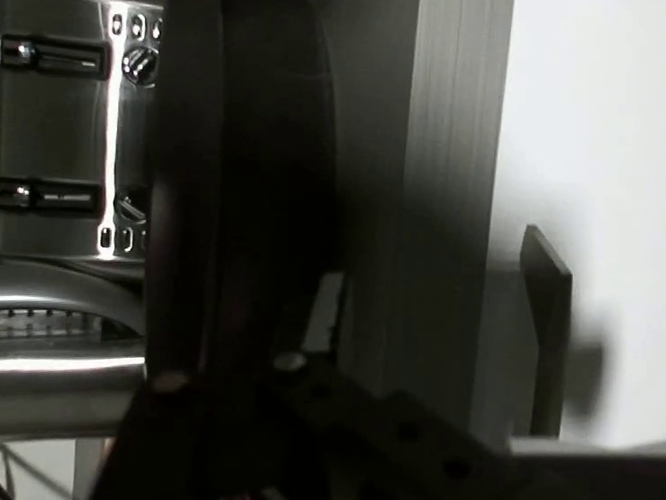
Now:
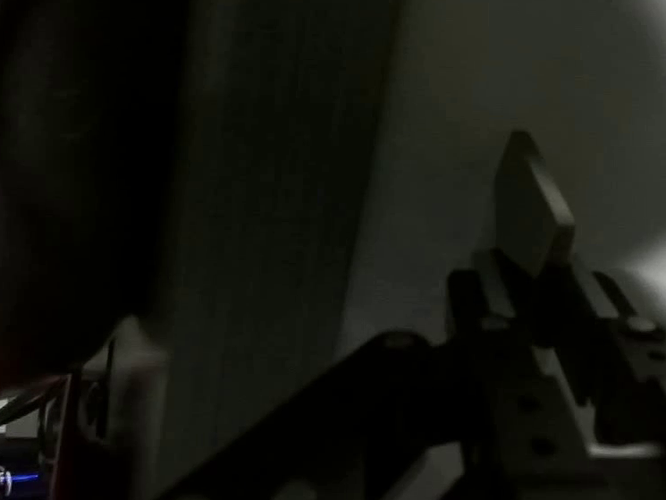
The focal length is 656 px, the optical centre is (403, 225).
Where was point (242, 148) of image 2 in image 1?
[418, 258]
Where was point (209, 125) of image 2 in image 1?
[400, 247]
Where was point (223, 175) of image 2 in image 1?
[408, 276]
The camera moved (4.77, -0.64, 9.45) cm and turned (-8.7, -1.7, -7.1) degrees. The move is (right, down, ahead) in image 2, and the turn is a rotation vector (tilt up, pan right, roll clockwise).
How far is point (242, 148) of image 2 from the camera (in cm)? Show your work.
Match in image 1: (418, 258)
Lens distortion: small
Corrected for the turn = (418, 258) rotated by (8.7, 1.7, 7.1) degrees = (440, 161)
Parallax in x = 440 − 242 = 198 px
Pixels from centre = 440 − 403 = 37 px
Depth = (focal length × move right − pixels from centre × move ahead) ÷ parallax = (656 × 4.77 − 37 × 9.45) ÷ 198 = (3129.12 − 349.65) ÷ 198 = 2779.47 ÷ 198 = 14.0 cm
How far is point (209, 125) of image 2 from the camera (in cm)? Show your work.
Match in image 1: (400, 247)
Lens distortion: small
Corrected for the turn = (400, 247) rotated by (8.7, 1.7, 7.1) degrees = (423, 148)
Parallax in x = 423 − 209 = 214 px
Pixels from centre = 423 − 403 = 20 px
Depth = (focal length × move right − pixels from centre × move ahead) ÷ parallax = (656 × 4.77 − 20 × 9.45) ÷ 214 = (3129.12 − 189) ÷ 214 = 2940.12 ÷ 214 = 13.7 cm
